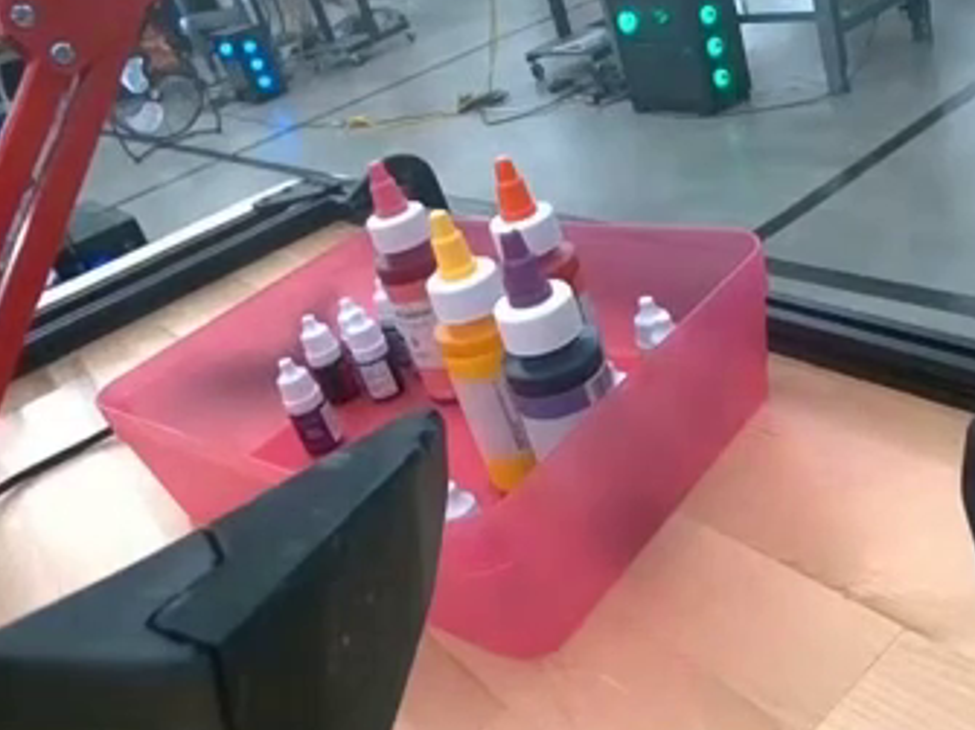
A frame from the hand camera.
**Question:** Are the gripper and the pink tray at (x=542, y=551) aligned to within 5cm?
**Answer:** Nope.

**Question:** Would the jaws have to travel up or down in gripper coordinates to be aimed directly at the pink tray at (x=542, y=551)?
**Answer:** The gripper should go down.

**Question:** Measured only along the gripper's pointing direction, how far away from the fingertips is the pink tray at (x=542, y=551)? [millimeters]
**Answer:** It's 150mm.

